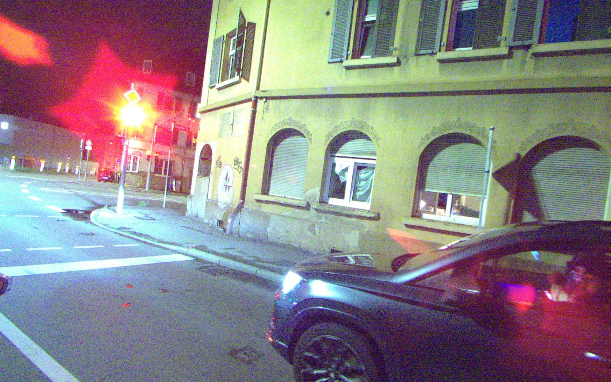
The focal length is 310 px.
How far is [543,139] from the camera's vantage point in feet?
19.0

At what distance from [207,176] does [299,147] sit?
4394 mm

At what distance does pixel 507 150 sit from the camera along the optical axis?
603 cm

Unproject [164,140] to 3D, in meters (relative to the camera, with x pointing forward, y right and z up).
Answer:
(14.15, -6.41, 2.57)

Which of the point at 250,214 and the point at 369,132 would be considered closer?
the point at 369,132

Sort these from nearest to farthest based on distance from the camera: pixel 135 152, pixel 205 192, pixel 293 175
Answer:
pixel 293 175 → pixel 205 192 → pixel 135 152

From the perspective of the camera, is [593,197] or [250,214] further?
[250,214]

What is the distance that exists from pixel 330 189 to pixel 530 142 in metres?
4.30

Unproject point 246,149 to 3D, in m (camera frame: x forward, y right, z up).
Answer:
(8.84, -1.69, 1.36)

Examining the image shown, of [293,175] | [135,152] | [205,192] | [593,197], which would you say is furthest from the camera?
[135,152]

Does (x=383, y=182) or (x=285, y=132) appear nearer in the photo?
(x=383, y=182)

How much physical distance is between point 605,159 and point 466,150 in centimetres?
223

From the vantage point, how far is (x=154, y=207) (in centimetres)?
1452

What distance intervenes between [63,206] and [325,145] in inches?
400

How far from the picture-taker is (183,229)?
9.38 metres

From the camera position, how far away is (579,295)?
2.51 m

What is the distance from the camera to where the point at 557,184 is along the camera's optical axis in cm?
585

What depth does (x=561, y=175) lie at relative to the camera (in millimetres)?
5818

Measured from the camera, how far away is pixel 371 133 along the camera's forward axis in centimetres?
728

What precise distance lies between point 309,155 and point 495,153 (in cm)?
409

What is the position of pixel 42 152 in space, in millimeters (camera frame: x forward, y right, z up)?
(62014, -52124, 9059)

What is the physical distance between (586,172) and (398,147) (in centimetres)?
333

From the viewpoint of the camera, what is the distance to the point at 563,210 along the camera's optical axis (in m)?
5.80
